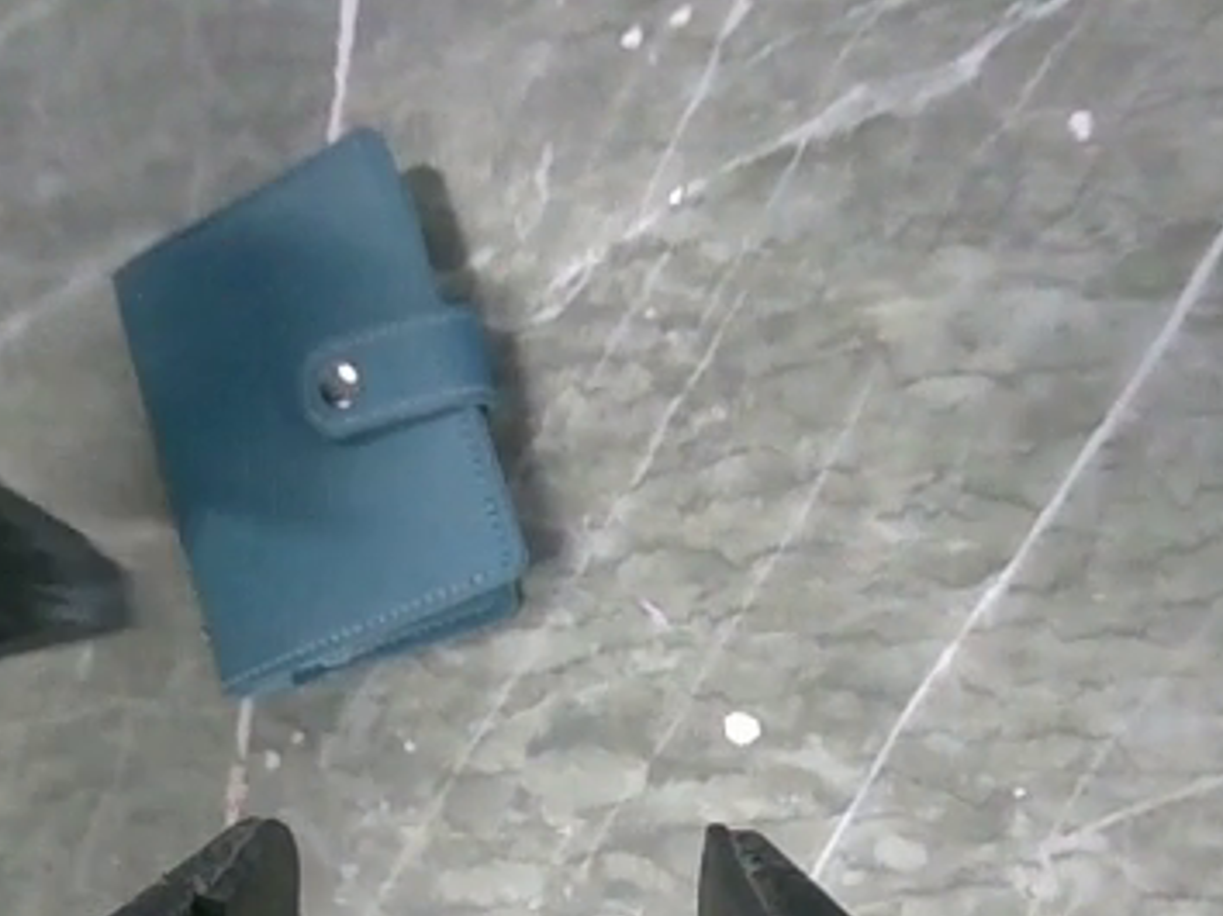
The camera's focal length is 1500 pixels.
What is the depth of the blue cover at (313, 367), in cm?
33.1
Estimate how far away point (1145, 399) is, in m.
0.275
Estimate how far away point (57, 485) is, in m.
0.372
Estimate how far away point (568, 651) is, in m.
0.320
